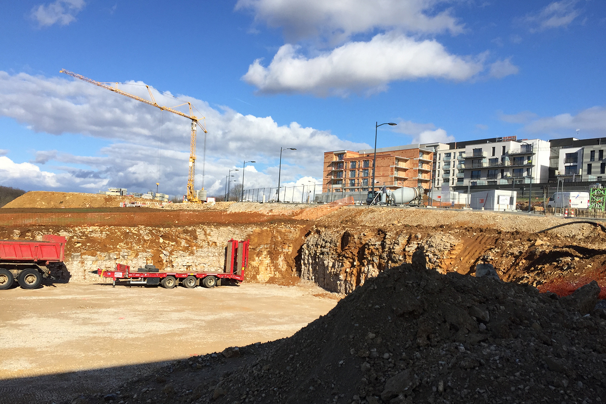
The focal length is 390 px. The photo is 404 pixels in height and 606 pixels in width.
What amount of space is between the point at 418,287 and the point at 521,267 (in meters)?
15.4

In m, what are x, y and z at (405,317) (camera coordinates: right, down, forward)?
(1.81, 2.04, 6.86)

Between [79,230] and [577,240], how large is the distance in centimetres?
3209

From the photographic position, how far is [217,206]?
65.0 metres

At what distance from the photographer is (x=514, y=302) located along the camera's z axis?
746 cm

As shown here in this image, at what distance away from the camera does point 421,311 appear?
6.88 meters

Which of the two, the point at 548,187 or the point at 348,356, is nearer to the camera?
the point at 348,356

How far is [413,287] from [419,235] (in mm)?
18860

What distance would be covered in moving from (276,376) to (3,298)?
19.9 metres

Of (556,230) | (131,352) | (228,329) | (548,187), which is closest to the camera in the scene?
(131,352)

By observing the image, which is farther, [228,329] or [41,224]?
[41,224]

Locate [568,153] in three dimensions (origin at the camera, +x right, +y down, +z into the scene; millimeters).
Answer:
(52884, -9652, 77562)

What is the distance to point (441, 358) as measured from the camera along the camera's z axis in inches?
233

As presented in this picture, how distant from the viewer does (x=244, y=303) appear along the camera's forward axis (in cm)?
2270

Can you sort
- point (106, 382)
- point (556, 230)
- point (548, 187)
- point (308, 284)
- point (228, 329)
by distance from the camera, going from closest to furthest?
point (106, 382) < point (228, 329) < point (556, 230) < point (308, 284) < point (548, 187)

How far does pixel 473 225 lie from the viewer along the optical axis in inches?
1049

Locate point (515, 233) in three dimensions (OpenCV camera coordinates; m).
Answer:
(12.87, 1.94, 23.62)

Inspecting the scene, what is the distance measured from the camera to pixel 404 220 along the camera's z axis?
103ft

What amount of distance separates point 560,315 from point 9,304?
22.3 metres

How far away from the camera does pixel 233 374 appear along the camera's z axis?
25.6ft

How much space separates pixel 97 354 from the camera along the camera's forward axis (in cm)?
1246

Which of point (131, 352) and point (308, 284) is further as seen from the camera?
point (308, 284)

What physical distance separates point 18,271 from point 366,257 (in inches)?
834
